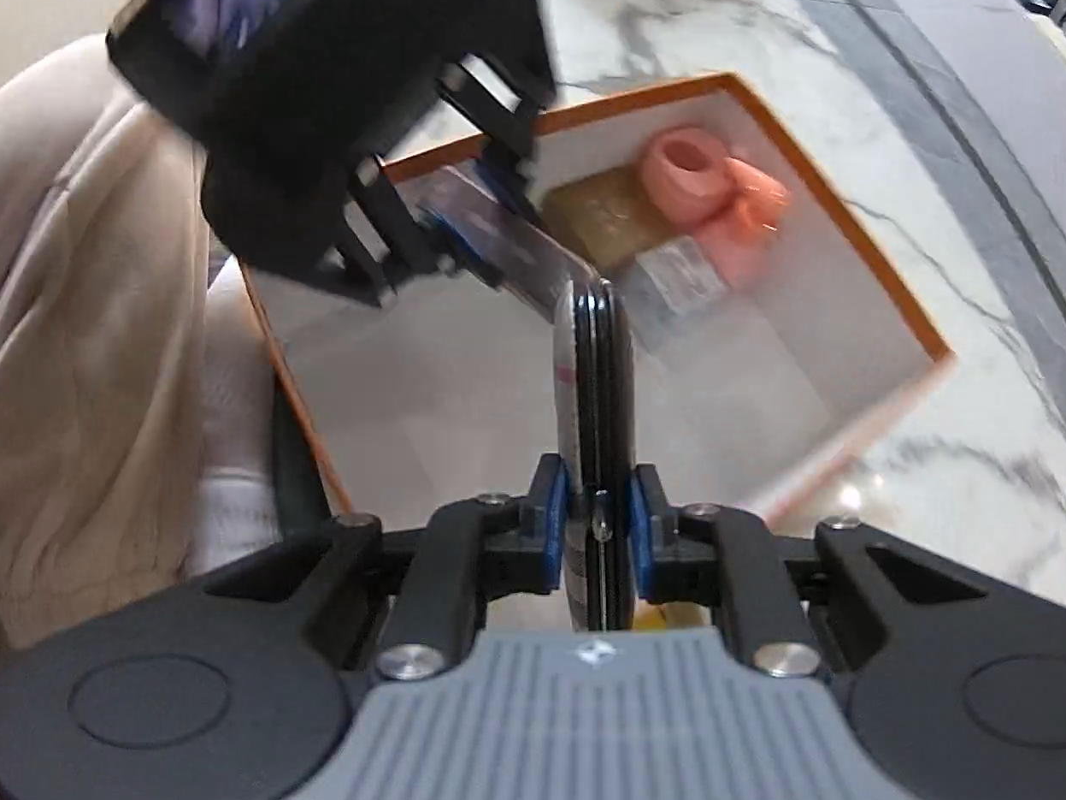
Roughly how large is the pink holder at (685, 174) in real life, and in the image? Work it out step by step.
Actual span ≈ 6.0 cm
Edges: (662, 133), (714, 215)
Apparent span = √((714 - 662)² + (215 - 133)²) = 97 px
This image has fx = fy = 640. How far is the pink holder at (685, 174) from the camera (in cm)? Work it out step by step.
Depth = focal length × actual span / apparent span = 640 × 6.0 / 97 = 39.6 cm
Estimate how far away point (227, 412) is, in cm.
31.1
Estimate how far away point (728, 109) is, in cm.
37.7
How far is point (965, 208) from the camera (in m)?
1.276
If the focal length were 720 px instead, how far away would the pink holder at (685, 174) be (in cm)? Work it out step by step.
Depth = focal length × actual span / apparent span = 720 × 6.0 / 97 = 44.5 cm
